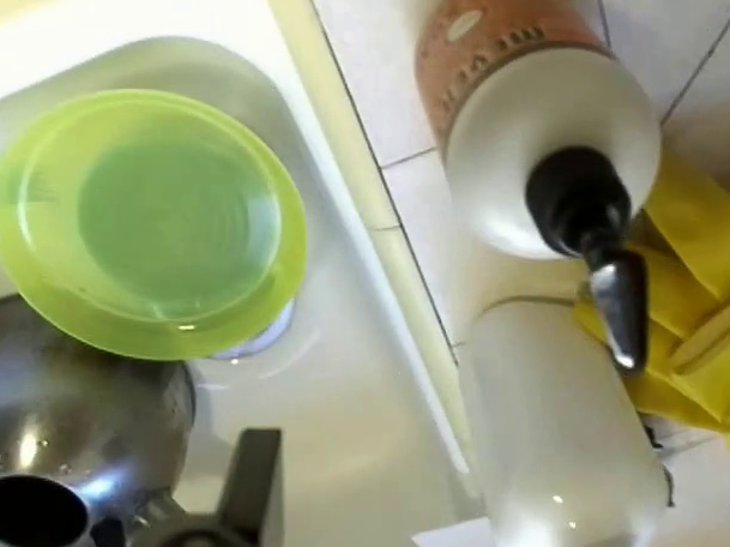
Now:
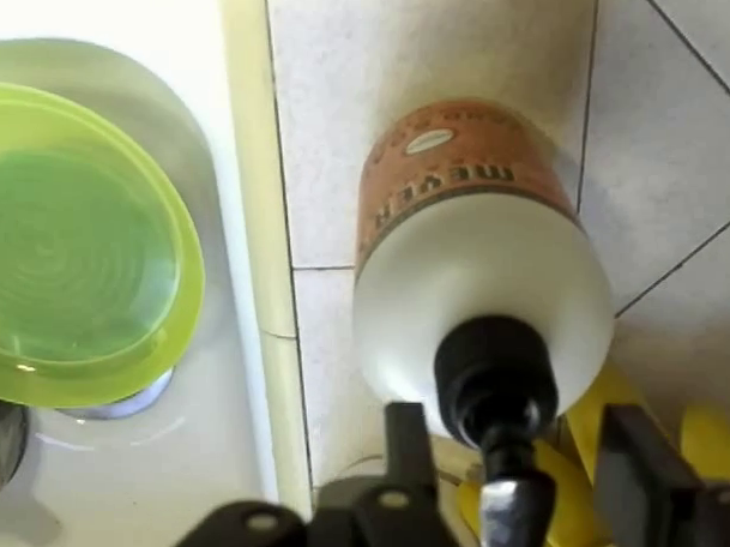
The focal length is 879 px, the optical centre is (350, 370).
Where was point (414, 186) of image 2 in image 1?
[466, 68]
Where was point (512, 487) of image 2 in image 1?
[611, 270]
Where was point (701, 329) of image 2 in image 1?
out of view
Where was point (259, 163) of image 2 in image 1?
[326, 90]
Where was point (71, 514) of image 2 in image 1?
hidden
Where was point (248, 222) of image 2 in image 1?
[331, 142]
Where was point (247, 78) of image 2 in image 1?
[295, 22]
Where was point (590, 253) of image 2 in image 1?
[621, 74]
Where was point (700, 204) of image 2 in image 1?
out of view
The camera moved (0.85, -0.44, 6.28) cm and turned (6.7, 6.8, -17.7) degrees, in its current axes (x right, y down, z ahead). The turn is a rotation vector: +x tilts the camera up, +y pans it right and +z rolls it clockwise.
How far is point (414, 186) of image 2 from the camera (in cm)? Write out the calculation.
In image 1: (466, 68)
Lens distortion: small
With the camera's turn undone = (466, 68) rotated by (-6.7, -6.8, 17.7) degrees = (428, 212)
Disparity in y = 212 - 186 = 26 px
Pixels from centre = 212 - 370 = -158 px
Depth = (focal length * move down - pixels from centre * move ahead) / disparity = (879 * (-0.44) - (-158) * 6.28) / 26 = (-386.76 - (-992.24)) / 26 = 605.48 / 26 = 23.3 cm
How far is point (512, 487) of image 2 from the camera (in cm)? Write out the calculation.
In image 1: (611, 270)
Lens distortion: small
With the camera's turn undone = (611, 270) rotated by (-6.7, -6.8, 17.7) degrees = (504, 439)
Disparity in y = 439 - 487 = -48 px
Pixels from centre = 439 - 370 = 69 px
Depth = (focal length * move down - pixels from centre * move ahead) / disparity = (879 * (-0.44) - 69 * 6.28) / (-48) = (-386.76 - 433.32) / (-48) = -820.08 / (-48) = 17.1 cm
